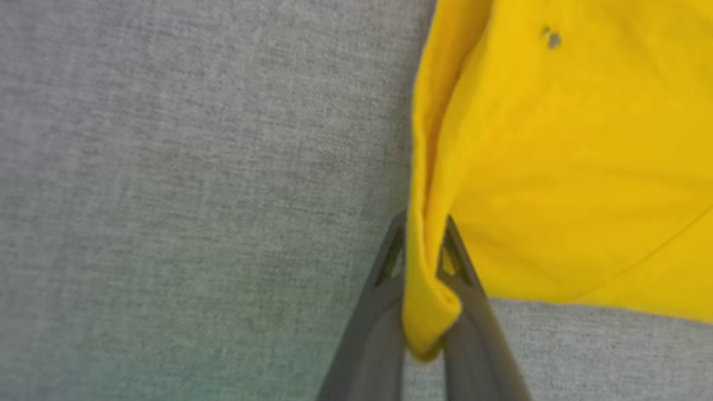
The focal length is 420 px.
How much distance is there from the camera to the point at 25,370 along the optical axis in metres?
0.095

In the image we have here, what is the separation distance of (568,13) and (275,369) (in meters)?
0.118

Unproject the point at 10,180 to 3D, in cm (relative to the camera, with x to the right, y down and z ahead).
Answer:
(-7.5, -0.4, 9.6)

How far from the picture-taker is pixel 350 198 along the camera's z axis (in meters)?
0.101

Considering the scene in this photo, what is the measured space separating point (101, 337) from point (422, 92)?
9.2 centimetres

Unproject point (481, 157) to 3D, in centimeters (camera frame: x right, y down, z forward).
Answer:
(3.1, -1.1, 10.0)

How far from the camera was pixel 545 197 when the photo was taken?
4.00 inches

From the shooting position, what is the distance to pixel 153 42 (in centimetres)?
9.9

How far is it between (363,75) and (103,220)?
68 mm

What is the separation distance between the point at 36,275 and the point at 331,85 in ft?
0.253

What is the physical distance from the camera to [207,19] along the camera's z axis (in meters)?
0.101

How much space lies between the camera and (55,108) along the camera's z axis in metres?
0.097

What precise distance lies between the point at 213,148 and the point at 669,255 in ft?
0.409

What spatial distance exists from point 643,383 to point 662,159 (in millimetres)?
64

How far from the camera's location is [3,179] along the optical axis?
0.314 feet

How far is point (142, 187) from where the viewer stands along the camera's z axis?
9.8 cm

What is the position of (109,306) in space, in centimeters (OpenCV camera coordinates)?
(-5.4, 2.3, 9.6)

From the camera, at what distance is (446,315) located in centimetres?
7.0
